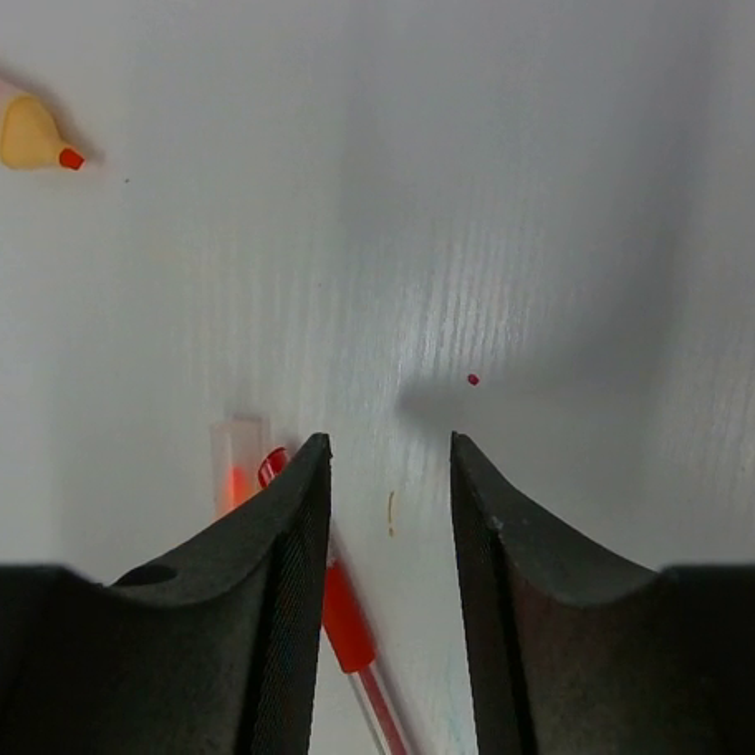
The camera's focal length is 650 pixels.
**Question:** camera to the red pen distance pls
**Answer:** Its depth is about 7.2 inches.

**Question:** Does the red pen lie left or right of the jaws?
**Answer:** Going by the photo, left.

